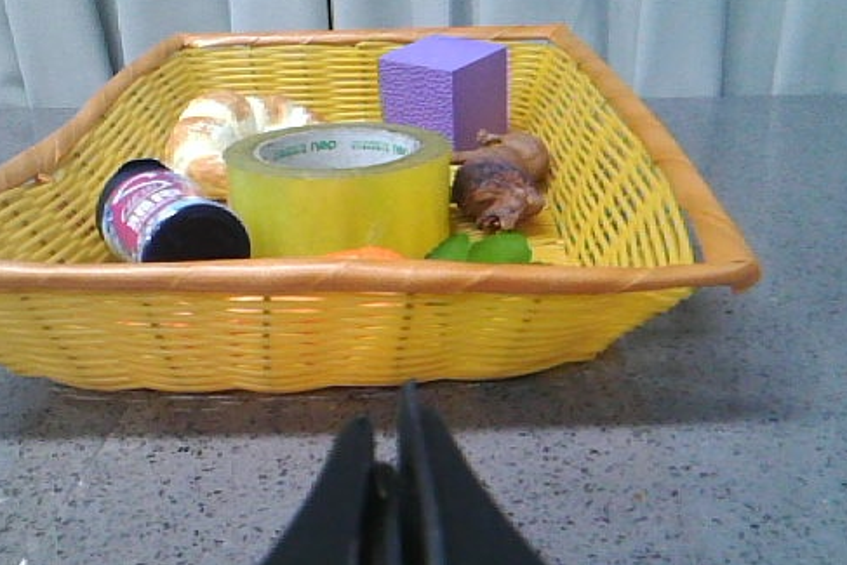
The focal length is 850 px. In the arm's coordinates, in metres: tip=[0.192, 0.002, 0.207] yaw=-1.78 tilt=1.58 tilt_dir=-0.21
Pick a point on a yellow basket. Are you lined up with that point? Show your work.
Yellow basket: at (129, 334)
Going straight down, the gripper lands: below the picture
Error right in the picture ≈ -0.088 m
Error up in the picture ≈ 0.156 m
Picture right, in the arm's axes = (cos(yaw), sin(yaw)) = (cos(-1.78), sin(-1.78)) = (-0.208, -0.978)
Picture up, in the arm's axes = (-sin(yaw), cos(yaw)) = (0.978, -0.208)
Move = error right × picture right + error up × picture up = -0.088 × (-0.208, -0.978) + 0.156 × (0.978, -0.208) = (0.171, 0.054) m
Target = tip + move = (0.192, 0.002) + (0.171, 0.054) = (0.363, 0.056) m
Distance to move = √(0.171² + 0.054²) = 0.179 m
Lined up (within 0.02 m)? 0.179 ≥ 0.02, so no
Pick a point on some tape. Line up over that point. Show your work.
Tape: at (319, 188)
Going straight down, the gripper lands: below the picture
Error right in the picture ≈ -0.032 m
Error up in the picture ≈ 0.258 m
Picture right, in the arm's axes = (cos(yaw), sin(yaw)) = (cos(-1.78), sin(-1.78)) = (-0.208, -0.978)
Picture up, in the arm's axes = (-sin(yaw), cos(yaw)) = (0.978, -0.208)
Move = error right × picture right + error up × picture up = -0.032 × (-0.208, -0.978) + 0.258 × (0.978, -0.208) = (0.259, -0.022) m
Target = tip + move = (0.192, 0.002) + (0.259, -0.022) = (0.451, -0.020) m
Distance to move = √(0.259² + (-0.022)²) = 0.260 m
Lined up already (within 0.02 m)? 0.260 ≥ 0.02, so no
